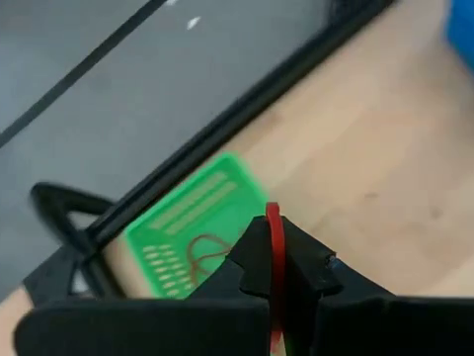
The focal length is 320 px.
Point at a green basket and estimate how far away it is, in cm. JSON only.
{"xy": [217, 193], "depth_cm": 28.3}
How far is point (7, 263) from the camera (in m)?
1.355
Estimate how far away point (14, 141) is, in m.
1.491
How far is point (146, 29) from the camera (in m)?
1.441
